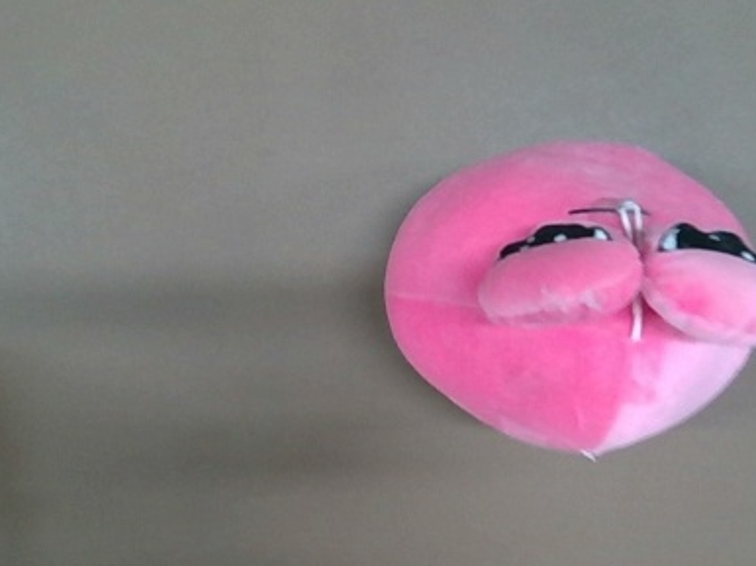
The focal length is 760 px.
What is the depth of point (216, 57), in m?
0.434
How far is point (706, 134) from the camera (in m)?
0.433
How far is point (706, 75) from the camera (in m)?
0.427
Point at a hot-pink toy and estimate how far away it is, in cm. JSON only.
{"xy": [578, 294], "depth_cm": 26.3}
